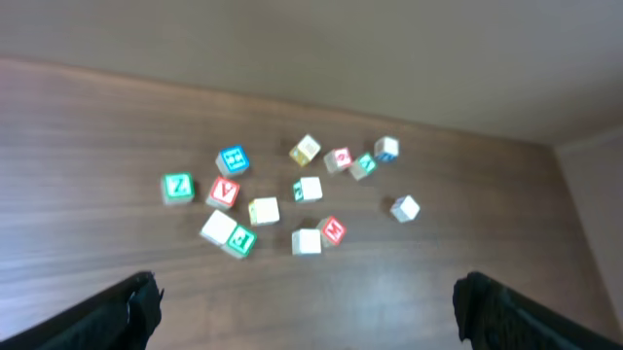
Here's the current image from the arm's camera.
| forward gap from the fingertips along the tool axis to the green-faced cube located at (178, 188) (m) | 0.26 |
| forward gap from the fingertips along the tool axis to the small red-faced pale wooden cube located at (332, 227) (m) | 0.30 |
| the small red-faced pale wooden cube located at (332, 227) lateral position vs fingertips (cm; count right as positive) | +3 |
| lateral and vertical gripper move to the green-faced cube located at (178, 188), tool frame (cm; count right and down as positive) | -16, +11 |
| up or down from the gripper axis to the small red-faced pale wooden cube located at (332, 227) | down |
